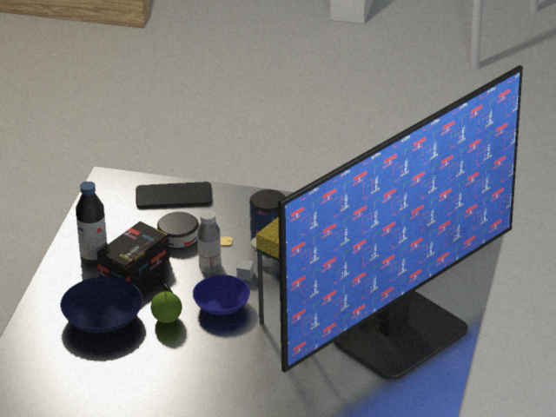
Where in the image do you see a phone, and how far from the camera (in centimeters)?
(173, 195), 403.9 centimeters

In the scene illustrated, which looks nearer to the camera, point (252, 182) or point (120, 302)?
point (120, 302)

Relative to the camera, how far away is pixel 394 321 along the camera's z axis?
143.71 inches

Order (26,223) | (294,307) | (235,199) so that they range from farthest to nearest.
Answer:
(26,223) > (235,199) > (294,307)

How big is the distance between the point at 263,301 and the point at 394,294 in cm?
30.1

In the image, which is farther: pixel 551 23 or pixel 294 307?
pixel 551 23

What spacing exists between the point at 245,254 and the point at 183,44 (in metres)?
2.01

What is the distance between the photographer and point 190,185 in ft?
13.34

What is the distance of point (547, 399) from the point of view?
4508 mm

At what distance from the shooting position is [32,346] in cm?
367.0

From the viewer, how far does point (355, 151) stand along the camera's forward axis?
533.1cm

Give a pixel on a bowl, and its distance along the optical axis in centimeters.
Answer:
[221, 294], 377.8 centimeters

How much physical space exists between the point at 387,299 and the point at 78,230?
65.5cm

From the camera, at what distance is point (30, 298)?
12.419 feet

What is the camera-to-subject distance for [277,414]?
3.50 m

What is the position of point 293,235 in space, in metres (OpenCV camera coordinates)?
(0.026, 0.046, 3.294)

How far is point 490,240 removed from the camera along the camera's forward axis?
3744 mm

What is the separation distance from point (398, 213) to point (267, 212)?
41.4 centimetres

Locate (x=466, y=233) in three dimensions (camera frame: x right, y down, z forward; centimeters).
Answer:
(35.7, 4.7, 367.4)
